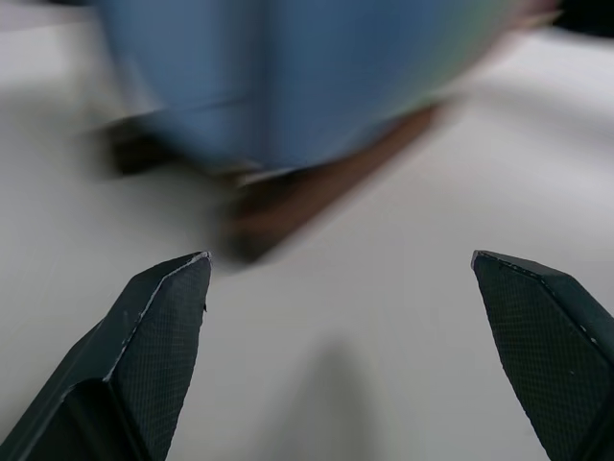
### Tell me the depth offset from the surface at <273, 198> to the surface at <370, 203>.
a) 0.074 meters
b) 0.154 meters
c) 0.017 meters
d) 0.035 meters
d) 0.035 meters

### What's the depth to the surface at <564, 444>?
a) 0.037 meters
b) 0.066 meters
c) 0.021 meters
b) 0.066 meters

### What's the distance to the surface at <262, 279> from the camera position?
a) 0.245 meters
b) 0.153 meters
b) 0.153 meters

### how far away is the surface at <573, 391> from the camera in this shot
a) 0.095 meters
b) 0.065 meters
b) 0.065 meters

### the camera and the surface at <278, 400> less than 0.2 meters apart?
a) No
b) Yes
b) Yes

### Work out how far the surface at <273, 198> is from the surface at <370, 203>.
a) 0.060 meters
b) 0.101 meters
a) 0.060 meters

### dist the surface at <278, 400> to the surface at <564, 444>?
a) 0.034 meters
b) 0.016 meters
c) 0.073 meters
c) 0.073 meters

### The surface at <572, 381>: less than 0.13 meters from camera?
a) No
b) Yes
b) Yes

